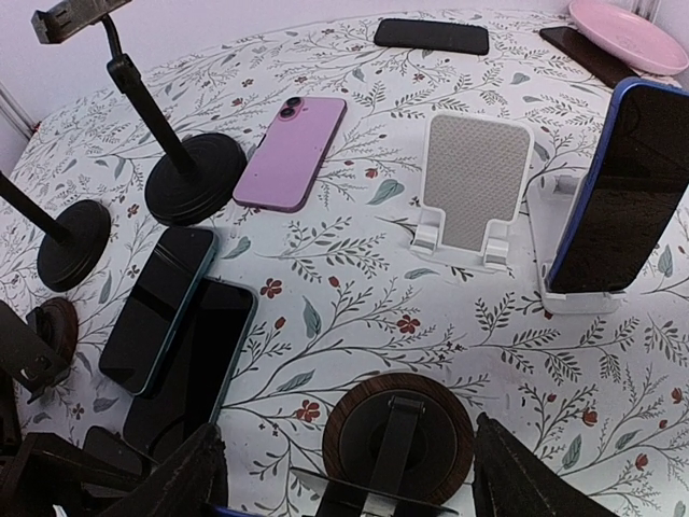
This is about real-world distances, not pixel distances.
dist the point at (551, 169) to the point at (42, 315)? Around 50.9 cm, point to point.
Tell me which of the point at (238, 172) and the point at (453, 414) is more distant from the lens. The point at (238, 172) is the farther one.
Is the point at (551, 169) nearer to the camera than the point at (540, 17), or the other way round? The point at (551, 169) is closer to the camera.
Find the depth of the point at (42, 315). Close to 28.1 cm.
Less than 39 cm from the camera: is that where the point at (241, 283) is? yes
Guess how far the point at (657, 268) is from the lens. Its depth is about 22.5 cm.
